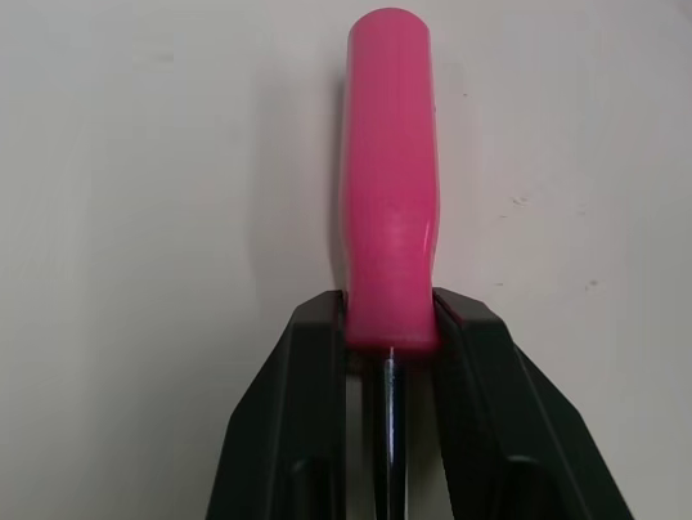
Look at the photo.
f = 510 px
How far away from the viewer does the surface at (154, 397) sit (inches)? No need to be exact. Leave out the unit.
4
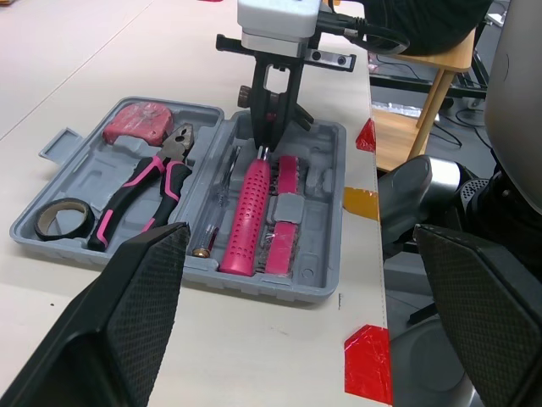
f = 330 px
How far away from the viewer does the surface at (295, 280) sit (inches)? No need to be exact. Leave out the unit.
9
